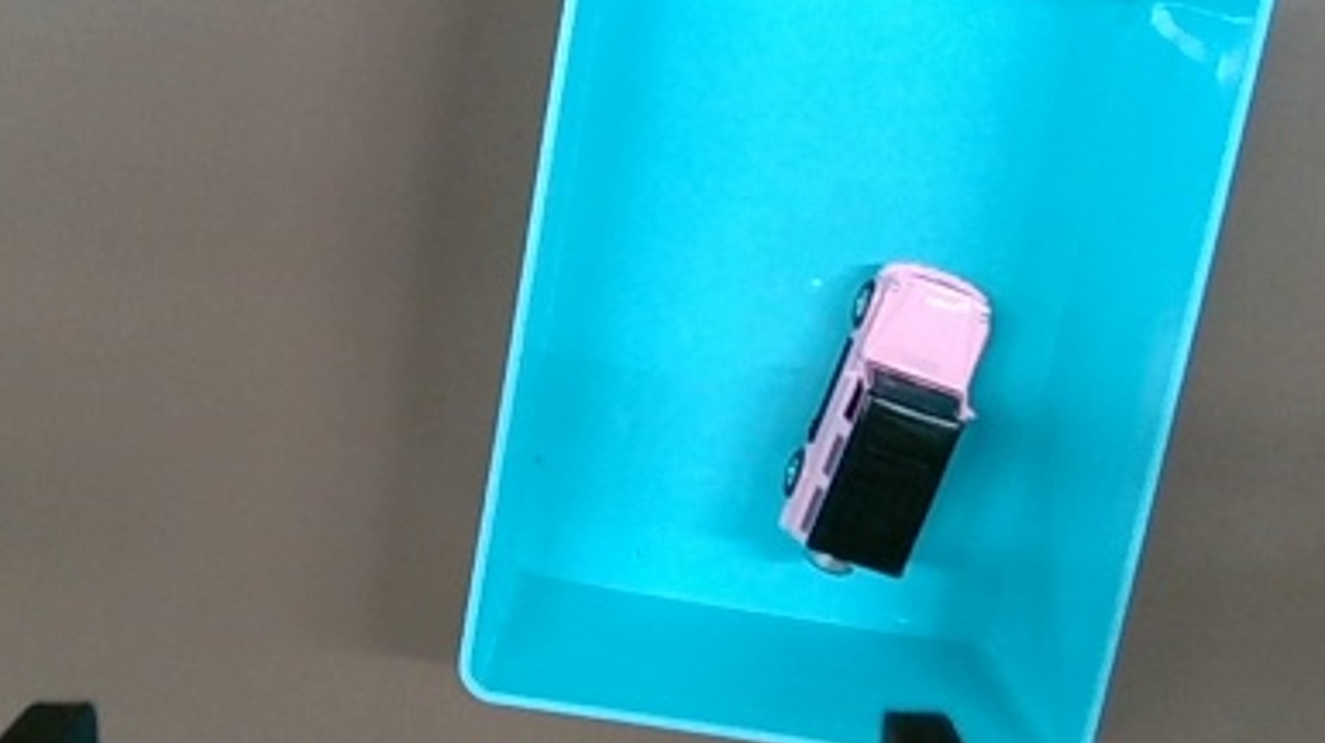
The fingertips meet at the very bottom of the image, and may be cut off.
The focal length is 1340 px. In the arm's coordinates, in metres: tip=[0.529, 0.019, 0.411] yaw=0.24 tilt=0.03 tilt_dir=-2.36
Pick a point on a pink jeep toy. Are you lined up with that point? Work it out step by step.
Pink jeep toy: pixel (862, 483)
Spot straight below the gripper: (576, 270)
Gap right in the image ≈ 0.113 m
Gap up in the image ≈ -0.079 m
Image right, in the arm's axes = (cos(yaw), sin(yaw)) = (cos(0.24), sin(0.24)) = (0.971, 0.238)
Image up, in the arm's axes = (-sin(yaw), cos(yaw)) = (-0.238, 0.971)
Move = gap right × image right + gap up × image up = 0.113 × (0.971, 0.238) + (-0.079) × (-0.238, 0.971) = (0.129, -0.050) m
New position = tip + move = (0.529, 0.019) + (0.129, -0.050) = (0.658, -0.031) m
Distance to move = √(0.129² + (-0.050)²) = 0.138 m
Lined up (within 0.02 m)? 0.138 ≥ 0.02, so no
